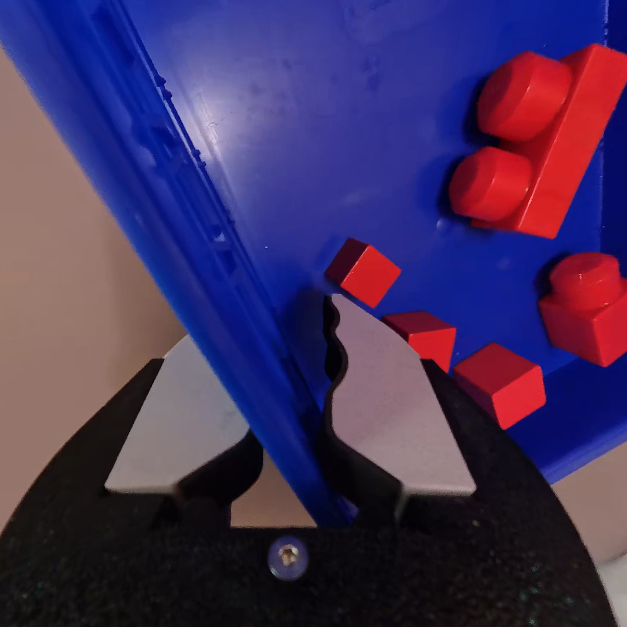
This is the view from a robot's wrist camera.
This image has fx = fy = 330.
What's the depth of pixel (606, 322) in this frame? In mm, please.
180 millimeters
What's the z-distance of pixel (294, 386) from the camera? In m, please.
0.092 meters
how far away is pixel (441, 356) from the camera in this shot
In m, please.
0.161 meters
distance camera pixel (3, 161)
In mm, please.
109 millimeters
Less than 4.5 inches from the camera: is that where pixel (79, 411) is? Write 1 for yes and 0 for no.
0
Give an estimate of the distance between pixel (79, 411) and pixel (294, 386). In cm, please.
11.7 centimeters
